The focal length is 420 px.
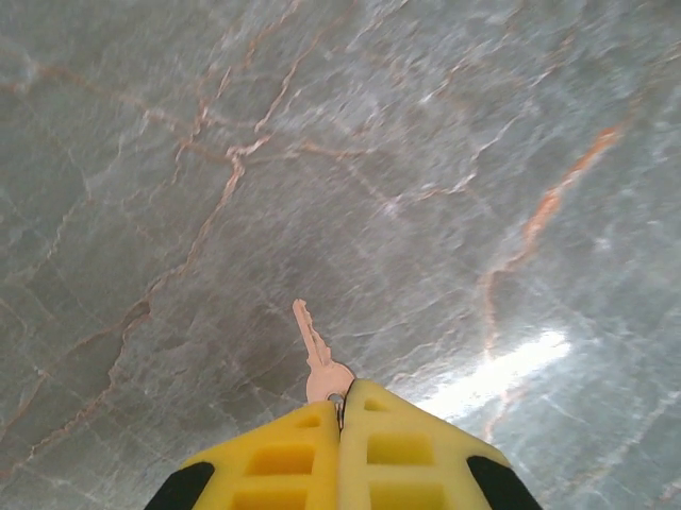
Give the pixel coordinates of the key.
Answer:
(313, 353)

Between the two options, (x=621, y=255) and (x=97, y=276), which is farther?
(x=621, y=255)

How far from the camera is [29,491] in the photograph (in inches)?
4.94

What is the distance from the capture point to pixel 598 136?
0.150 metres

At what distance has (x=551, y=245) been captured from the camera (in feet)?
0.481

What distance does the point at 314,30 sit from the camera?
138mm

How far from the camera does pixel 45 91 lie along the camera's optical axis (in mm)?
128

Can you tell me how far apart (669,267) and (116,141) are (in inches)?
7.74

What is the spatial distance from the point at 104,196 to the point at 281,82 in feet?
0.219

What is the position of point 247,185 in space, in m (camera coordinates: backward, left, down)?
(-0.135, 0.028, -0.023)

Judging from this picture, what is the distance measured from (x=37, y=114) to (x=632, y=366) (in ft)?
0.711

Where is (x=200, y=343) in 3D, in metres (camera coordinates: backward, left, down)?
(-0.132, 0.043, 0.028)

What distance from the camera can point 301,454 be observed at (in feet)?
0.235

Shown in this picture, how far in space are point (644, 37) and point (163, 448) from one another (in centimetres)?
22.0

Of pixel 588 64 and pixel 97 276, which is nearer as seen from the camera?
pixel 97 276

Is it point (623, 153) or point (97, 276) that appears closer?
point (97, 276)

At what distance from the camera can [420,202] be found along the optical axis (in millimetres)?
141

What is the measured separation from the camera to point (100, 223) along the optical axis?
129mm
